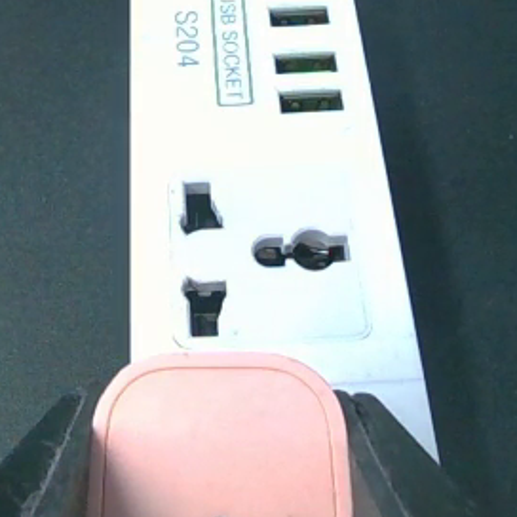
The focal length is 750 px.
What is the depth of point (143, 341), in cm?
13.2
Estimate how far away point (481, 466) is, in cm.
14.5
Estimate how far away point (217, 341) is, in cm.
13.1
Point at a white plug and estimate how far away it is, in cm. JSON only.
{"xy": [265, 230], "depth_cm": 14.0}
